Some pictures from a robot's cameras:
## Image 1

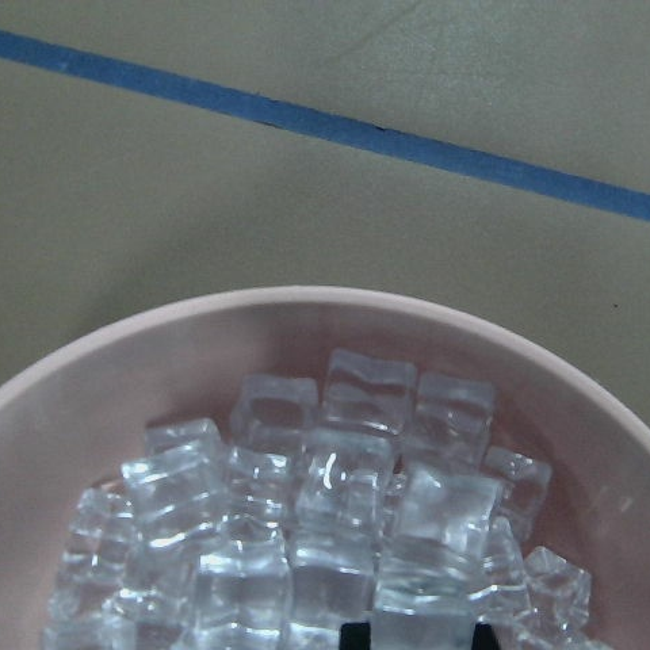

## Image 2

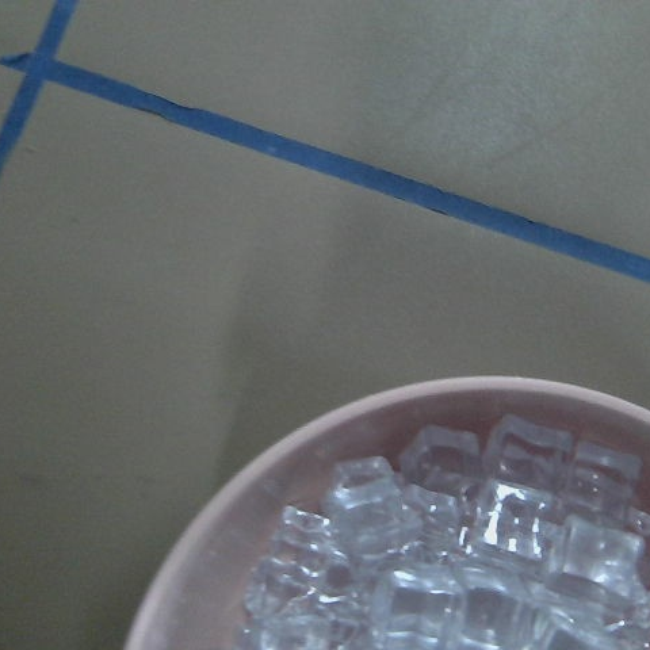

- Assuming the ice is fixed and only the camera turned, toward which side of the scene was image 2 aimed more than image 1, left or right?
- left
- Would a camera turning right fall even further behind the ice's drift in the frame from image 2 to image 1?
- yes
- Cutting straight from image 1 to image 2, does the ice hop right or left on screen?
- right
